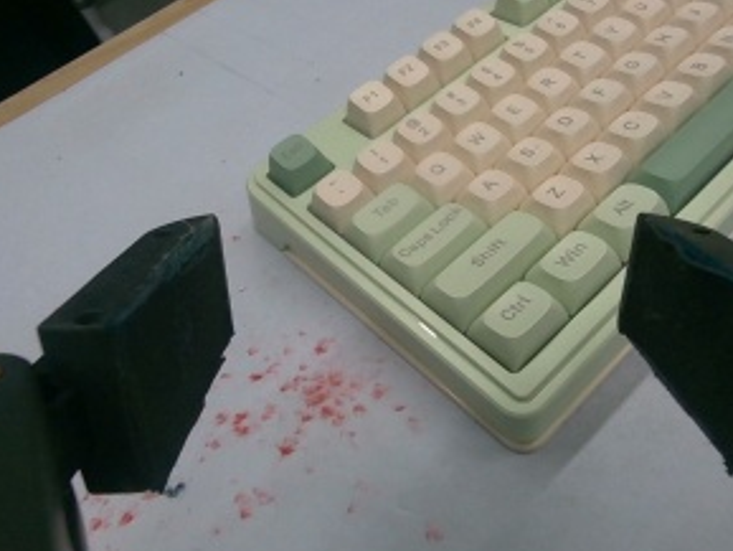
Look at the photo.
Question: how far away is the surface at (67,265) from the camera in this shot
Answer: The camera is 262mm from the surface at (67,265).

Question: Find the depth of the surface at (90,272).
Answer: It's about 253mm away.

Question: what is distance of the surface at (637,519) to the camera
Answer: About 131mm from the camera.

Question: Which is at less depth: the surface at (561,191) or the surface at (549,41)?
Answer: It looks like the surface at (561,191) is nearer.

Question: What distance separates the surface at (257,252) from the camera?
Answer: Estimated at 231mm.

